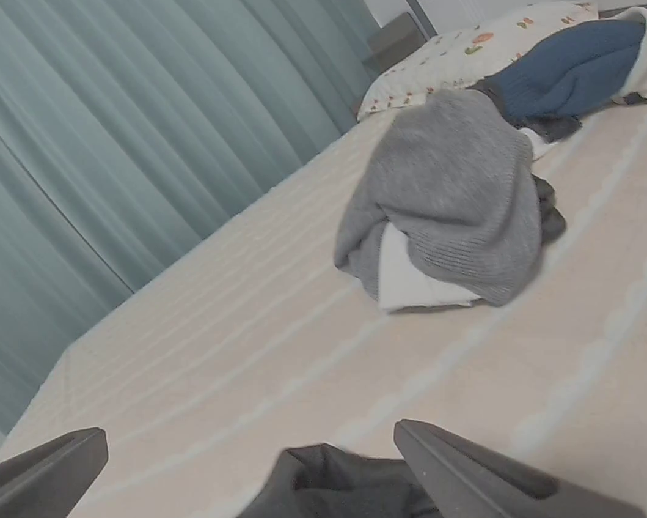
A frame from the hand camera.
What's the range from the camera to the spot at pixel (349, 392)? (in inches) about 9.2 inches
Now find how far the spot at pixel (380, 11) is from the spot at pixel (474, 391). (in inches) about 62.8 inches
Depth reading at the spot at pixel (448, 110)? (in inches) about 10.7 inches
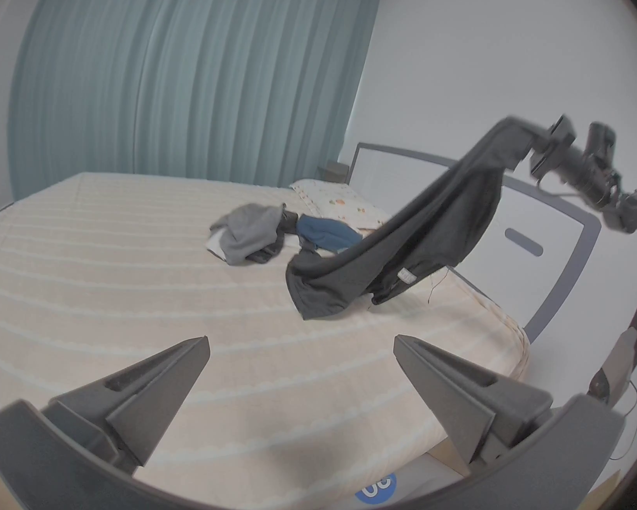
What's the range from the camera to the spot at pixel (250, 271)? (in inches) about 18.8 inches
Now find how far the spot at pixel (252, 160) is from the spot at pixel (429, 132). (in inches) about 49.0 inches
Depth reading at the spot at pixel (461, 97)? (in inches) about 26.2 inches
